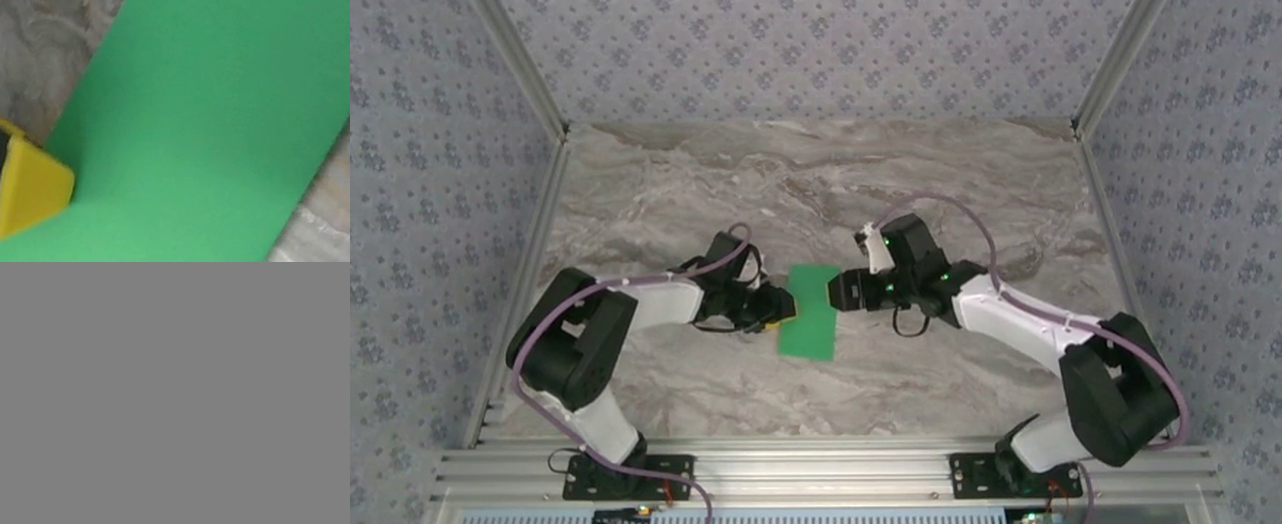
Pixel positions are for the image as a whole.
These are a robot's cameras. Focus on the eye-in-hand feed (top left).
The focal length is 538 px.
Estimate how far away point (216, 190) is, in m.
0.19
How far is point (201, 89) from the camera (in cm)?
19.5
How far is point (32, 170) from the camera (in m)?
0.18
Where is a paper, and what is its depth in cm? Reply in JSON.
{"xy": [216, 170], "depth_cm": 18.9}
